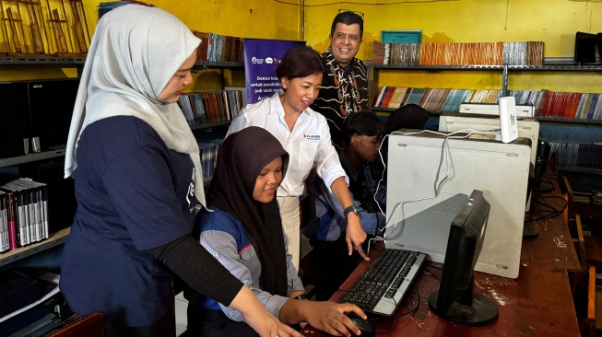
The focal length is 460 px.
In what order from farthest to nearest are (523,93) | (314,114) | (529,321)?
(523,93)
(314,114)
(529,321)

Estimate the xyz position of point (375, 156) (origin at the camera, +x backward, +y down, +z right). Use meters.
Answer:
(-2.29, -0.06, 0.37)

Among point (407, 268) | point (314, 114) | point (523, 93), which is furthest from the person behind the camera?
point (523, 93)

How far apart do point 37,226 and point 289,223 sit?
1180 mm

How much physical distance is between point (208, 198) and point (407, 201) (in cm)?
62

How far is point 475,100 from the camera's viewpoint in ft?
14.0

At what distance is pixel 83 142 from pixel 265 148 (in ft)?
1.81

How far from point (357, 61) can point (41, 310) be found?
2.14 metres

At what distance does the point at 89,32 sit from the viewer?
2.81m

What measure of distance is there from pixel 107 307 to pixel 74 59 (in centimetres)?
164

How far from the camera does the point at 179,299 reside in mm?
2643

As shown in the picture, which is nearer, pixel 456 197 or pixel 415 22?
pixel 456 197

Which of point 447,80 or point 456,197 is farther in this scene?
point 447,80

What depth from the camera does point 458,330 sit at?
1.09 m

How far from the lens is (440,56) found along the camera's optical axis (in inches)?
170

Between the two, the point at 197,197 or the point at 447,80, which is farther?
the point at 447,80

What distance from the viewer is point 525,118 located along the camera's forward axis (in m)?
2.04

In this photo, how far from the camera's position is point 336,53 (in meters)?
2.66

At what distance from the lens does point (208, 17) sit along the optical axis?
3818 millimetres

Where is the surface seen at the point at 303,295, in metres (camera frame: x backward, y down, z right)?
(-1.43, 0.39, 0.01)

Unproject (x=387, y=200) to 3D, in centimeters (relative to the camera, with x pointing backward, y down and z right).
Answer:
(-149, 10, 28)

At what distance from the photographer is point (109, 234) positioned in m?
1.16

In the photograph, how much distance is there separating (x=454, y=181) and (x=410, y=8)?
147 inches
